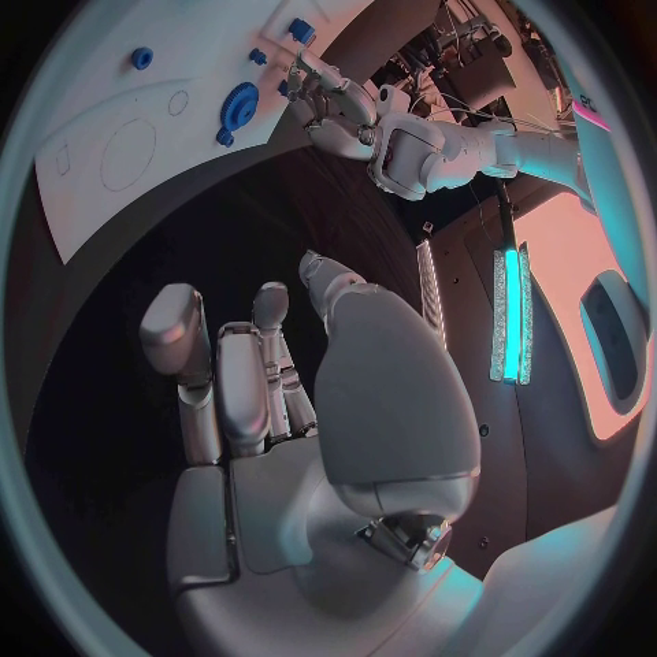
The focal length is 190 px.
[INFO] which farther the surface at (286, 122) vs the surface at (449, 245): the surface at (449, 245)
[INFO] depth at the surface at (175, 204): 0.2 m
[INFO] the surface at (478, 258) camera range: 1.6 m
[INFO] the surface at (478, 260) depth (from camera): 1.6 m
[INFO] depth reading for the surface at (214, 182): 0.3 m
[INFO] the surface at (471, 346) z-depth: 1.4 m
[INFO] dist the surface at (478, 258) to the surface at (449, 245): 0.6 m
